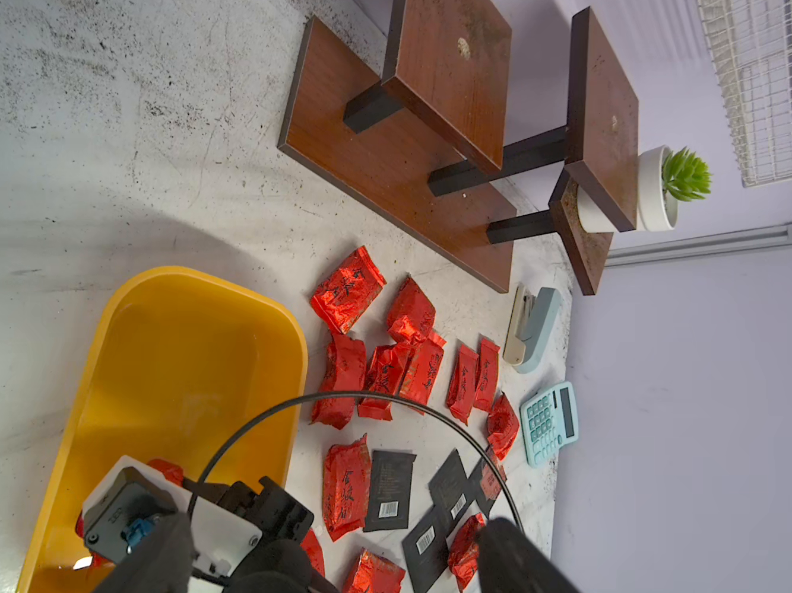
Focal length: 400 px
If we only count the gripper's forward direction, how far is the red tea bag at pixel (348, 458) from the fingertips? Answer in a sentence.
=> The forward offset of the red tea bag at pixel (348, 458) from the gripper's fingertips along the gripper's axis is 10.3 inches.
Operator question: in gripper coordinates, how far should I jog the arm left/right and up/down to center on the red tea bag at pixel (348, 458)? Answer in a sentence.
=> Aligning the claw with the red tea bag at pixel (348, 458) in the tool frame takes 0.3 inches right and 9.5 inches down.
